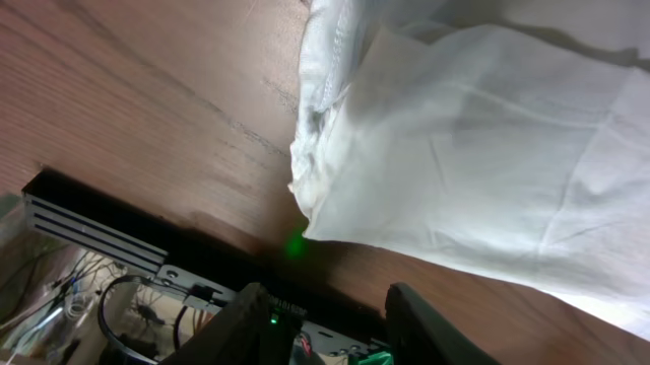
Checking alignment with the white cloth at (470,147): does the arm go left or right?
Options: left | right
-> right
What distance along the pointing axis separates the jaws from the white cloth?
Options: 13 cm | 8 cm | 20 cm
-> 8 cm
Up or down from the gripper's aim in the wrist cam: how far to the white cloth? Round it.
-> Up by 2 cm
